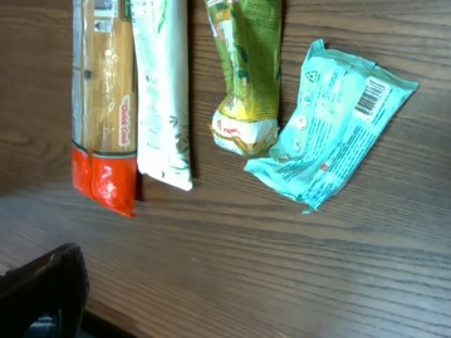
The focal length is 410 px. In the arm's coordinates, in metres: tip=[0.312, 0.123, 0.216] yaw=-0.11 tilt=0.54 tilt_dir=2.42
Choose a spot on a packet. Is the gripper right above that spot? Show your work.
Packet: pixel (353, 94)
Going straight down, the gripper lands at: (419, 130)
Error right in the image ≈ -0.043 m
Error up in the image ≈ 0.025 m
Image right, in the arm's axes = (cos(yaw), sin(yaw)) = (cos(-0.11), sin(-0.11)) = (0.994, -0.110)
Image up, in the arm's axes = (-sin(yaw), cos(yaw)) = (0.110, 0.994)
Move = error right × image right + error up × image up = -0.043 × (0.994, -0.110) + 0.025 × (0.110, 0.994) = (-0.040, 0.030) m
Target = tip + move = (0.312, 0.123) + (-0.040, 0.030) = (0.272, 0.153) m
Distance to move = √((-0.040)² + 0.030²) = 0.050 m
Lined up (within 0.02 m)? 0.050 ≥ 0.02, so no
